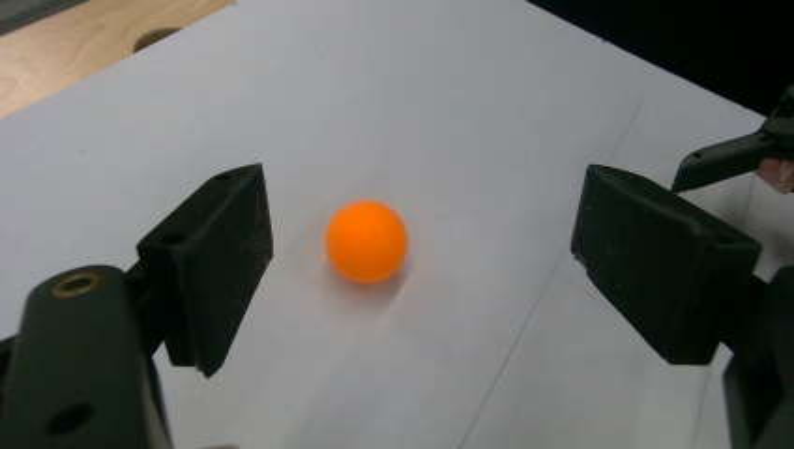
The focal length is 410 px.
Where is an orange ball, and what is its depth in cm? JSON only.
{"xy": [367, 232], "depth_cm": 18.2}
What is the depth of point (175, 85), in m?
0.264
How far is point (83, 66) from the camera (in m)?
0.291
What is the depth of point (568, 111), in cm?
30.9
